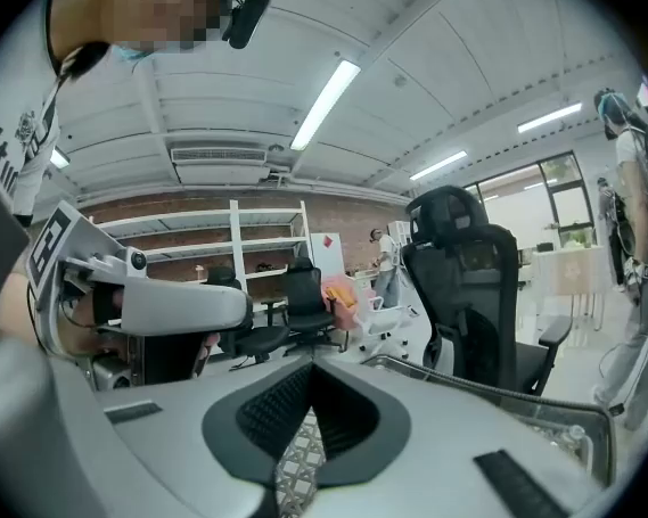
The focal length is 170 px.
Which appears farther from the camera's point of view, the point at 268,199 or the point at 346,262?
the point at 346,262

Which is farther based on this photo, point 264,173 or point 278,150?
point 264,173

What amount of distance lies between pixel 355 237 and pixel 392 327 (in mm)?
1850

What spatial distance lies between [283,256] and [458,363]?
1.958 m

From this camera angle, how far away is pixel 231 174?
1687mm

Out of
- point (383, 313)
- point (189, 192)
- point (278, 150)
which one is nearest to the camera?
point (383, 313)

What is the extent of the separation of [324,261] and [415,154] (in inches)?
77.90

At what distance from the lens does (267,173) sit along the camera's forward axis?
1847mm

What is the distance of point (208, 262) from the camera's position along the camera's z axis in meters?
1.682

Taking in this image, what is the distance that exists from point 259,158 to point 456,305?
198.5cm

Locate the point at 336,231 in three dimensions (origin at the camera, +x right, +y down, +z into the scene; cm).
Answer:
(18.9, -41.2, 257.8)

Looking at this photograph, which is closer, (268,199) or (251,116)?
(251,116)

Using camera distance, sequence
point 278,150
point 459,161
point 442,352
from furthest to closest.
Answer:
point 459,161 → point 278,150 → point 442,352

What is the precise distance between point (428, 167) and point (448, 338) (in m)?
2.545

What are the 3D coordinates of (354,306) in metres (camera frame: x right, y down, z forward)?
(0.291, 0.446, 1.567)

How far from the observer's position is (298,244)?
2.039 meters

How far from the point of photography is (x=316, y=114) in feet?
3.659

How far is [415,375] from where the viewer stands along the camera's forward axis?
319mm

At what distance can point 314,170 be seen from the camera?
2342 millimetres

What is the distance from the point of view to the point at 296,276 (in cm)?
161.1

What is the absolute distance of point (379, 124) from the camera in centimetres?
160.9

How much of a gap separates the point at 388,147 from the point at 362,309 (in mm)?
2102

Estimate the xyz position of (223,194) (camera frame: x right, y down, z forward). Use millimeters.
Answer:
(-1239, -831, 1900)
